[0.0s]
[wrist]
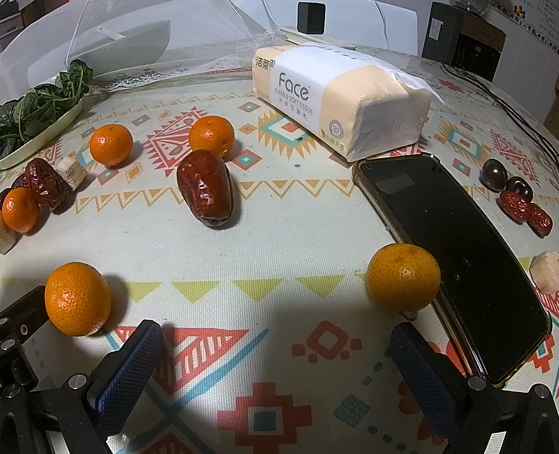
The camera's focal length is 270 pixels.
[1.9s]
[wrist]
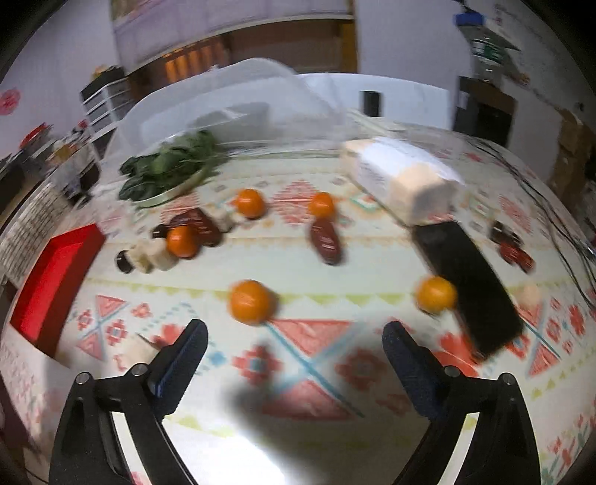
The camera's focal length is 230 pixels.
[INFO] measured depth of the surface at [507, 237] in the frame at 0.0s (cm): 15.0
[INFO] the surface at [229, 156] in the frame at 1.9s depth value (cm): 40.9
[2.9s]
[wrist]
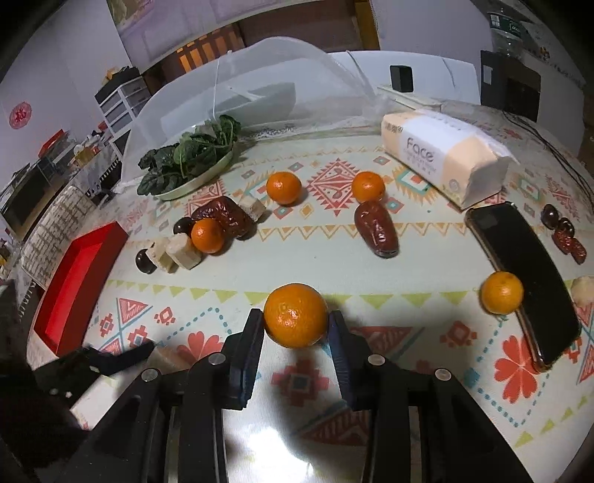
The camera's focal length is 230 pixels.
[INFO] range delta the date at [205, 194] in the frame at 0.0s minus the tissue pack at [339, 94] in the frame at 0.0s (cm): -2.1
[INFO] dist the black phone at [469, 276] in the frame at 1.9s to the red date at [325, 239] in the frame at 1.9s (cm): 15.0
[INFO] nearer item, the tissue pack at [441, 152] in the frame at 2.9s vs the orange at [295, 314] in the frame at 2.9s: orange
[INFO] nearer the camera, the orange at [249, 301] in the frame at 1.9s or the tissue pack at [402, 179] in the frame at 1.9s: orange
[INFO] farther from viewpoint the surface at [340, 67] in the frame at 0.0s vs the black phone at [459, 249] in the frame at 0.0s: surface at [340, 67] in the frame at 0.0s
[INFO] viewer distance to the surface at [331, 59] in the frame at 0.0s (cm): 17.7
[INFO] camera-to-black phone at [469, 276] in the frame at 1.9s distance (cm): 17.3
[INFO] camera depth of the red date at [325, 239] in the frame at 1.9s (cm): 20.7
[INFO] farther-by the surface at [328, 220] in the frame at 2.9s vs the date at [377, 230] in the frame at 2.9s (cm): 5.2
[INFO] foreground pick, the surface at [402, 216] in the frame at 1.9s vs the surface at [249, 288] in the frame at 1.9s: surface at [249, 288] in the frame at 1.9s
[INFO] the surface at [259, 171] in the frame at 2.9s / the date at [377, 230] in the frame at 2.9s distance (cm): 21.0
